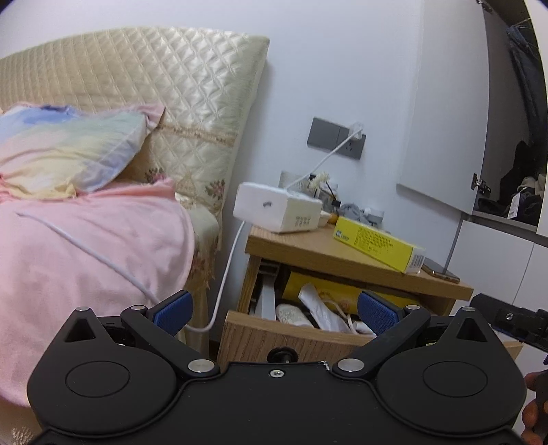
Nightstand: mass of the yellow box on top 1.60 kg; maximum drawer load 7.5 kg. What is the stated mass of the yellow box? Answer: 1.60 kg
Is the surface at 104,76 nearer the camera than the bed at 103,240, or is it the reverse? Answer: the bed at 103,240
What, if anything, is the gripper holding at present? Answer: The gripper is not holding anything.
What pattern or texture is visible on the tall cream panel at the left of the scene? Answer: The panel has a quilted, diamond-like texture.
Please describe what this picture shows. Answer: The picture shows a bedroom in which a bed with pink bedding stands beside a wooden nightstand with an open drawer, with white wardrobe doors to the right and black gripper fingers in the foreground.
